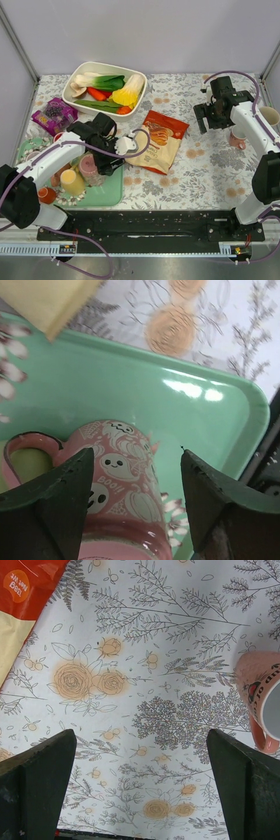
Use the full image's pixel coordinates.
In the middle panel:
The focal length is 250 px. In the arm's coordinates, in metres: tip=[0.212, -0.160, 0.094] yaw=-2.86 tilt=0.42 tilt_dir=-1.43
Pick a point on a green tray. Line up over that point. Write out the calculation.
Green tray: pixel (183, 408)
Going straight down, the gripper lands at: (131, 403)
Error right in the picture ≈ 0.047 m
Error up in the picture ≈ -0.006 m
Picture right, in the arm's axes = (cos(yaw), sin(yaw)) = (cos(-2.86), sin(-2.86)) = (-0.961, -0.278)
Picture up, in the arm's axes = (-sin(yaw), cos(yaw)) = (0.278, -0.961)
Move = error right * picture right + error up * picture up = 0.047 * (-0.961, -0.278) + (-0.006) * (0.278, -0.961) = (-0.047, -0.007) m
Goal = tip + move = (0.212, -0.160) + (-0.047, -0.007) = (0.165, -0.167) m
Distance to move = sqrt((-0.047)^2 + (-0.007)^2) = 0.048 m
Lined up already (within 0.02 m)? 0.048 >= 0.02, so no
